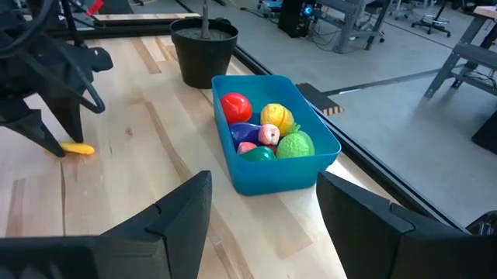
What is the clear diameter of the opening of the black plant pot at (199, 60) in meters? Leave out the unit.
0.111
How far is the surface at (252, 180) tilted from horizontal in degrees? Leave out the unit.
85
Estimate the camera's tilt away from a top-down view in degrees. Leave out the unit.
50
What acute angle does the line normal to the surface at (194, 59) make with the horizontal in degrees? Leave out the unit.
13
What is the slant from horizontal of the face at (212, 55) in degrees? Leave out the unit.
78
